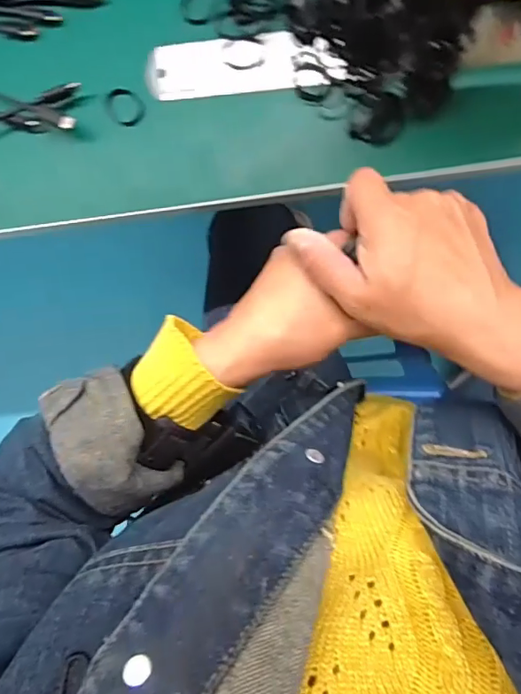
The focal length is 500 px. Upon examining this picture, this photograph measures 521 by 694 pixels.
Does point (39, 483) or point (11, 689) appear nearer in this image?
point (11, 689)

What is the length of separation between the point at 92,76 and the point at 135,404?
0.790 ft

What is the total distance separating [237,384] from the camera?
0.933 ft

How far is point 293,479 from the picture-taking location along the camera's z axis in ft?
0.682

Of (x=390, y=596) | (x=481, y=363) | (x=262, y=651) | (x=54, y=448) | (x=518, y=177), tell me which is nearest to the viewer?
(x=262, y=651)

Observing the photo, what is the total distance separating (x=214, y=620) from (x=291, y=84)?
0.325 m

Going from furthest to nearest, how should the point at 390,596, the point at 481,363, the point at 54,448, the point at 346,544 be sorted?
the point at 54,448 → the point at 481,363 → the point at 346,544 → the point at 390,596

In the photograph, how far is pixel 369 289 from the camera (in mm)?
250

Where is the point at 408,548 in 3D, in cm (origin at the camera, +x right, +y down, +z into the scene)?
(6.1, 8.4, 20.6)

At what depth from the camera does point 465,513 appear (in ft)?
0.669

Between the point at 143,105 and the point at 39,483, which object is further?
the point at 143,105

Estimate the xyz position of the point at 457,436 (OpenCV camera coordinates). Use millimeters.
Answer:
(101, 46, 254)

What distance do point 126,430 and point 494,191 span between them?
1288 mm

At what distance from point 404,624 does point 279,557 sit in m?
0.055

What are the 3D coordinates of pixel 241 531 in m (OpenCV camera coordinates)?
(-0.007, 0.069, 0.185)

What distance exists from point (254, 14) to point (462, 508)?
0.334 meters

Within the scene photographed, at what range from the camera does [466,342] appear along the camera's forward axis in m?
0.241

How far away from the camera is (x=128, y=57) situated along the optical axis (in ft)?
1.157

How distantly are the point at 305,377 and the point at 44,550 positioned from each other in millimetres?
295

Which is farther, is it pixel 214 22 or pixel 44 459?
pixel 214 22

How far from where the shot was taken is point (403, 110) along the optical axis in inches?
12.95

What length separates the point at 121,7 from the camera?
35.5 cm

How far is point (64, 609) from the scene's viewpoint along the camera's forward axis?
17.9 centimetres
